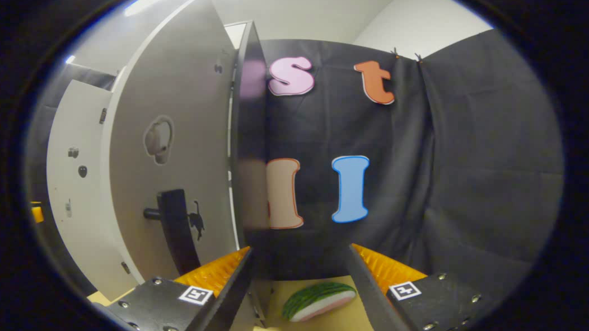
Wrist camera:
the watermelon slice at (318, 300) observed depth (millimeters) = 452
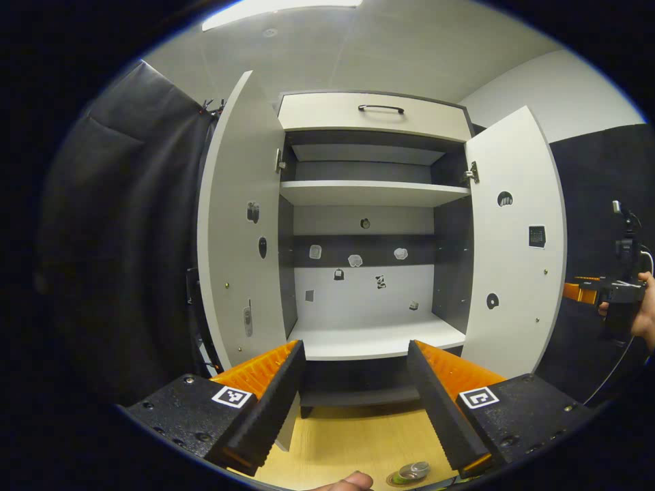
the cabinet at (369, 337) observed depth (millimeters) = 547
